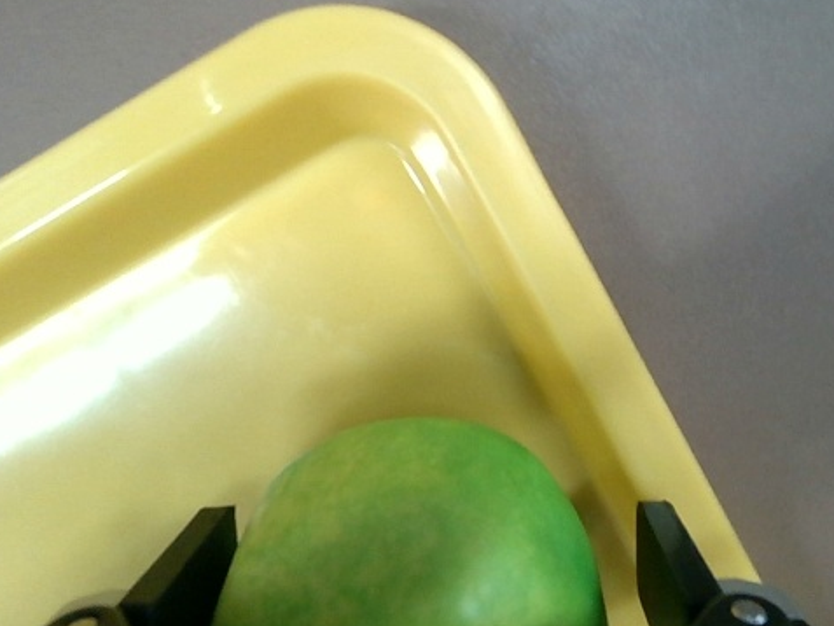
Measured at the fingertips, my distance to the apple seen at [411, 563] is 5.7 cm.
